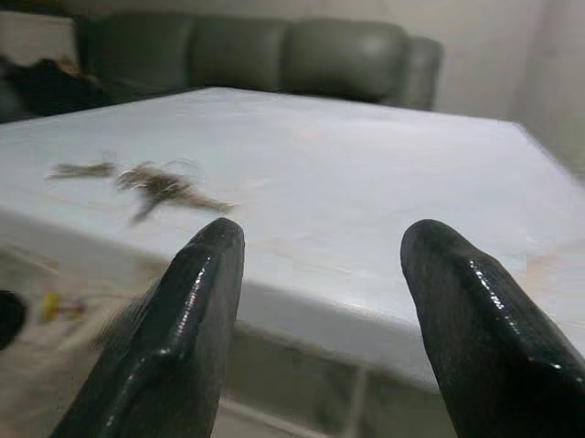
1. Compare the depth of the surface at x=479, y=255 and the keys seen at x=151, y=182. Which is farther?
keys seen at x=151, y=182
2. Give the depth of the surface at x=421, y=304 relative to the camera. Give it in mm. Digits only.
91
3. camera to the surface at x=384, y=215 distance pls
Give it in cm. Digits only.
33.1
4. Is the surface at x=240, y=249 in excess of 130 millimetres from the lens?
nope
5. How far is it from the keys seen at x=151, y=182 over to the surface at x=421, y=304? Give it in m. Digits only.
0.314
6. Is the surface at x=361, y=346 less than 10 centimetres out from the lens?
nope
